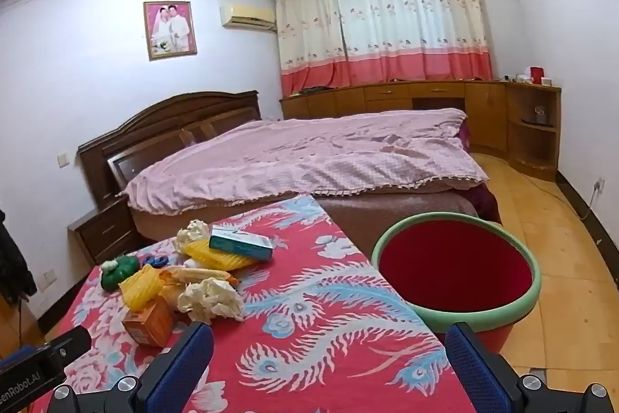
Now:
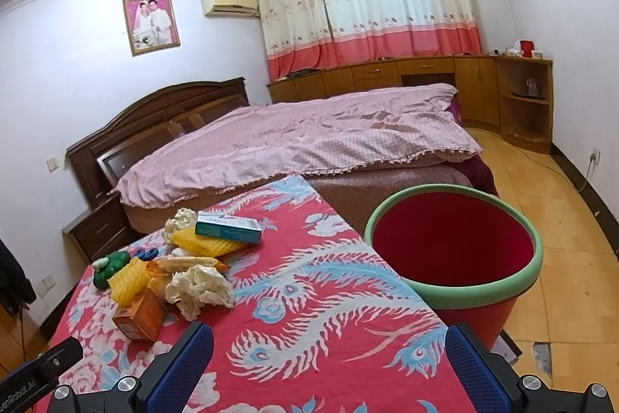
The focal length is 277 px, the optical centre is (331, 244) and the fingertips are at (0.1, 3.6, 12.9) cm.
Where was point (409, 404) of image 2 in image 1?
out of view
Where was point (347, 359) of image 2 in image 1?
[352, 375]
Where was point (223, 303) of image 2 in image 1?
[233, 316]
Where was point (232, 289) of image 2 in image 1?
[243, 303]
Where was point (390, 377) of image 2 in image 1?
[391, 393]
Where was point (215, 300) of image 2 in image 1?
[227, 313]
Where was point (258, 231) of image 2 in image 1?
[269, 249]
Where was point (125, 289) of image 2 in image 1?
[138, 295]
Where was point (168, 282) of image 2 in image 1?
[181, 291]
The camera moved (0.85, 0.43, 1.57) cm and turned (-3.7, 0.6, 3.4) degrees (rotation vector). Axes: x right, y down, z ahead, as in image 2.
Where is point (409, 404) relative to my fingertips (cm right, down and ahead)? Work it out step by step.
In image 1: out of view, so can't triangulate
Depth ≈ 15.7 cm
Right of the camera ≈ 5.1 cm
Down from the camera ≈ 10.6 cm
From the fingertips = (right, down, depth) − fingertips = (5.1, 10.6, 15.7) − (0.1, 3.6, 12.9) = (5.0, 7.0, 2.8) cm
Would closing now pinch that exact spot? no
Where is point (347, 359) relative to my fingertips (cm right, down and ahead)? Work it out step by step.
In image 1: (352, 375)
Lens distortion: small
With the camera's turn undone = (352, 375) rotated by (3.7, -0.6, -3.4) degrees = (356, 352)
Shift in x = 356 − 347 = 9 px, too small to triangulate
Depth ≈ 20.0 cm
Right of the camera ≈ 1.2 cm
Down from the camera ≈ 8.8 cm
From the fingertips = (right, down, depth) − fingertips = (1.2, 8.8, 20.0) − (0.1, 3.6, 12.9) = (1.1, 5.2, 7.1) cm
Would closing now pinch that exact spot? no
